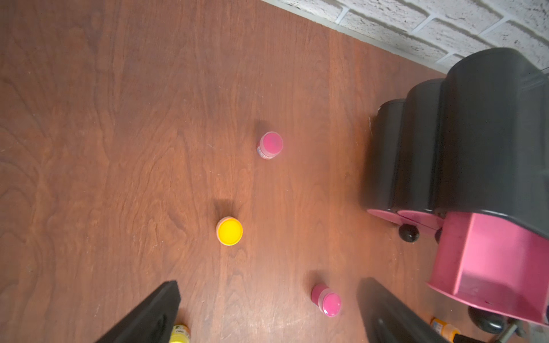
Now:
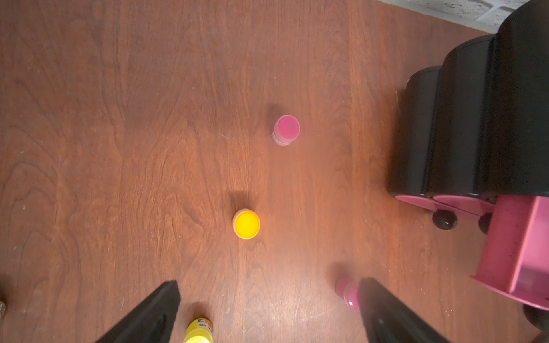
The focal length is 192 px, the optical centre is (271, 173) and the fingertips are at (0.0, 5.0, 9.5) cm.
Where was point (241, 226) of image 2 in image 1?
[224, 233]
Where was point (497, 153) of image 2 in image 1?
[446, 176]
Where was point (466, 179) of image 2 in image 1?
[423, 196]
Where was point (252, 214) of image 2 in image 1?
[236, 222]
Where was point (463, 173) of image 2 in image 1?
[420, 191]
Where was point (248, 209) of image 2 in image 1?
[232, 217]
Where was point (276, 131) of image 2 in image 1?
[261, 145]
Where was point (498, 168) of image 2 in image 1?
[446, 188]
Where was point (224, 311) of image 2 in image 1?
[203, 318]
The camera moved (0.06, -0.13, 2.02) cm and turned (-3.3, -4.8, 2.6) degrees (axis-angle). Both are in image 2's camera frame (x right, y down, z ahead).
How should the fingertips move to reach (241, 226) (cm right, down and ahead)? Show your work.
In image 1: (224, 233)
Lens distortion: small
Without the rotation = (224, 233) rotated by (3.3, 4.8, -2.6) degrees = (244, 222)
Parallax in y = 222 - 226 = -4 px, too small to triangulate
Estimated depth ≈ 23.8 cm
Right of the camera ≈ -3.7 cm
Down from the camera ≈ 6.2 cm
From the fingertips = (right, down, depth) - fingertips = (-3.7, 6.2, 23.8) - (0.0, 5.0, 9.5) = (-3.7, 1.2, 14.3) cm
Between the fingers? no
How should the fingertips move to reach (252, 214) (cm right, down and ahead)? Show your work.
In image 1: (236, 222)
Lens distortion: small
Without the rotation = (236, 222) rotated by (3.3, 4.8, -2.6) degrees = (255, 211)
Parallax in x = 255 - 252 = 3 px, too small to triangulate
Estimated depth ≈ 24.4 cm
Right of the camera ≈ -2.4 cm
Down from the camera ≈ 4.8 cm
From the fingertips = (right, down, depth) - fingertips = (-2.4, 4.8, 24.4) - (0.0, 5.0, 9.5) = (-2.4, -0.2, 14.9) cm
Between the fingers? no
